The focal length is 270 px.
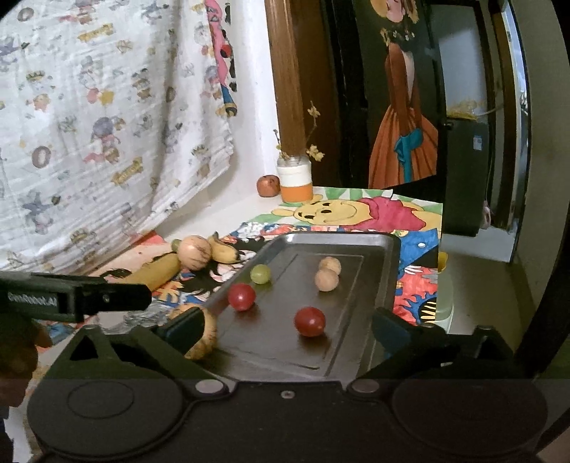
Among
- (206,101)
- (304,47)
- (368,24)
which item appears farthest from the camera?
(368,24)

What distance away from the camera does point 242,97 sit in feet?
2.105

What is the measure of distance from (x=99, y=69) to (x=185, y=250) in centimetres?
36.6

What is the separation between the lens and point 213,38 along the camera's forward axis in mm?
491

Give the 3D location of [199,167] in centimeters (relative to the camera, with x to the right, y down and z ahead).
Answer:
(-19.2, -17.0, 53.8)

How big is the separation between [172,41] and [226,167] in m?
0.342

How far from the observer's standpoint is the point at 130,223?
43.3 centimetres

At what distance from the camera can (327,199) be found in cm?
64.1

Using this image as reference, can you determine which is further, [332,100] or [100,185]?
[332,100]

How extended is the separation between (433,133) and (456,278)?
0.828 m

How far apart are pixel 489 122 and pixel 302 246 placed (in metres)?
2.318

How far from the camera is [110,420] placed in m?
0.035

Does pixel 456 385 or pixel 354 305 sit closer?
pixel 456 385

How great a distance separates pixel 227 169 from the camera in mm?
659

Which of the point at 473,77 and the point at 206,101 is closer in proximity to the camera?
the point at 206,101

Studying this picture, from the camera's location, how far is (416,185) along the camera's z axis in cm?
116.7

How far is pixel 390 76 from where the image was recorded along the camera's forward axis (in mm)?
855

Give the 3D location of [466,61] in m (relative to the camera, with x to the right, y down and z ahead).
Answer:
(1.520, -1.574, 1.466)

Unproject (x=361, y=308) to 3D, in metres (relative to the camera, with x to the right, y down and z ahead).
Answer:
(0.077, 0.066, 0.268)

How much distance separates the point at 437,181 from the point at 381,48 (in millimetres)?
805

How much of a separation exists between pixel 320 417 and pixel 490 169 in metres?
2.496

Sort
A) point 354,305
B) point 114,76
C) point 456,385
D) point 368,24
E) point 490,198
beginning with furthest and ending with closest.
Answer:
1. point 490,198
2. point 368,24
3. point 114,76
4. point 354,305
5. point 456,385

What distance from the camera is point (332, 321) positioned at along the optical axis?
0.261 meters
